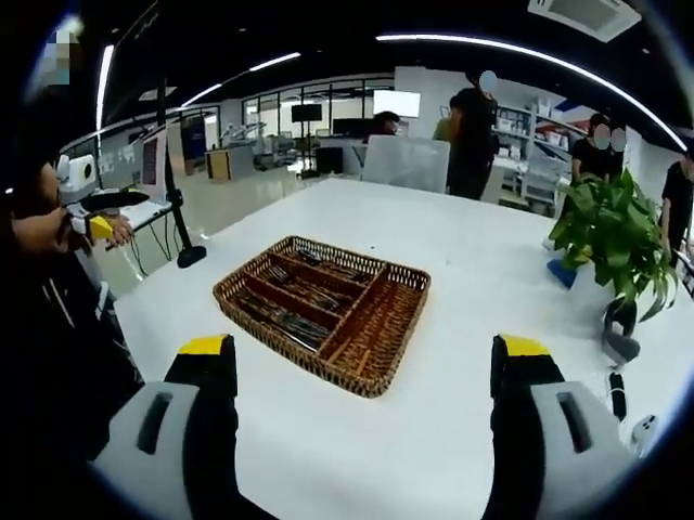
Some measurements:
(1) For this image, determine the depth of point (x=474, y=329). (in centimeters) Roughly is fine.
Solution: That's 35 centimeters.
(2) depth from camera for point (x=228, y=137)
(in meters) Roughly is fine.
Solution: Somewhere near 4.61 meters.
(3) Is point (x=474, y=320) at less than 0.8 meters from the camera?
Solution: yes
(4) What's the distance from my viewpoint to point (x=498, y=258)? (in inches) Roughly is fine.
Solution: Roughly 21 inches.
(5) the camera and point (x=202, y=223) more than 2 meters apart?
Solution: yes
